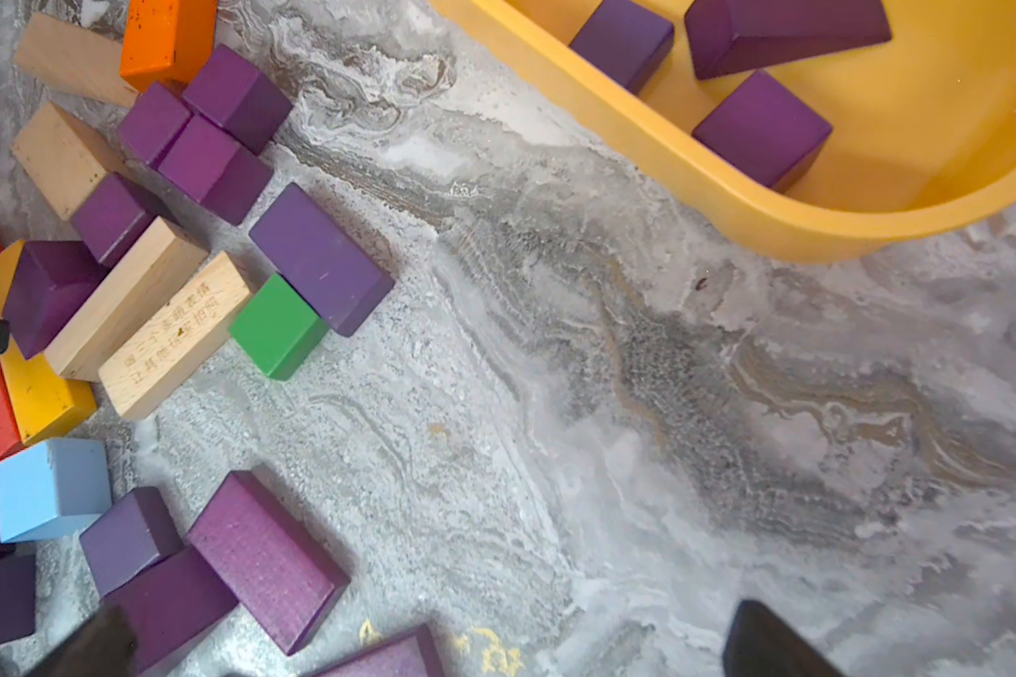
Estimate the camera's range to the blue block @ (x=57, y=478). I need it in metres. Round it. 0.25 metres.
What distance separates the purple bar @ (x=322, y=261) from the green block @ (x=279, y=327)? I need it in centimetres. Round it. 3 centimetres.
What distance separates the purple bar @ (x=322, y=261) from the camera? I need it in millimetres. 252 millimetres.
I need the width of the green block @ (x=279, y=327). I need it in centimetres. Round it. 3 centimetres.
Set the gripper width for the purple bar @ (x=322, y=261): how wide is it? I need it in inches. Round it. 1 inch.
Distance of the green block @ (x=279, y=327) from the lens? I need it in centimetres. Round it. 25 centimetres.
